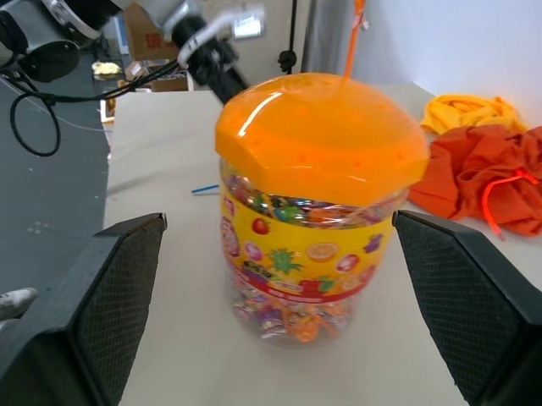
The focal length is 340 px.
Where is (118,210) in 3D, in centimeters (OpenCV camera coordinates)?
(-18.7, 1.1, 43.2)

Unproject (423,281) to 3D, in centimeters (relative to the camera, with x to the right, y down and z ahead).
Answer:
(4.1, 2.0, 8.6)

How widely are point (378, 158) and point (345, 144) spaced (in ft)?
0.065

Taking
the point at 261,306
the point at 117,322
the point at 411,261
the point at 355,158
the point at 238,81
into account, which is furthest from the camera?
the point at 238,81

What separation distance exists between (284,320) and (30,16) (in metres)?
0.367

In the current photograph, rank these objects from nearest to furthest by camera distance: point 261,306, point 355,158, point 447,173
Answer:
point 355,158 → point 261,306 → point 447,173

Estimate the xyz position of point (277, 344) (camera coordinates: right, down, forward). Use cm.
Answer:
(1.2, 13.2, 30.8)

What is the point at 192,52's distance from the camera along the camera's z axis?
353 mm

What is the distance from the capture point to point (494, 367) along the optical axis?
62 millimetres

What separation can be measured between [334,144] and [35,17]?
0.324 m

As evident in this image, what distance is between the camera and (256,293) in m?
0.269

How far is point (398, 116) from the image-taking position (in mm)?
213

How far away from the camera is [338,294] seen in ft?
0.832

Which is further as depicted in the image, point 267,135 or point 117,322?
point 267,135

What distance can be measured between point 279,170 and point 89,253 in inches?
5.06

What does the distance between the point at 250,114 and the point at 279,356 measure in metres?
0.215

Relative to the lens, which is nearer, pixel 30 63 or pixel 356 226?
pixel 356 226

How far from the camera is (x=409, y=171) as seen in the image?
19.4 centimetres

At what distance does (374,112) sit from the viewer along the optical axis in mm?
210

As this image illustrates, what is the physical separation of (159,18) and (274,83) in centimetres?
18.8

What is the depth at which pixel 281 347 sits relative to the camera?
0.306 meters

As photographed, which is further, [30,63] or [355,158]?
[30,63]

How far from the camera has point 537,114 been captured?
2.049 feet
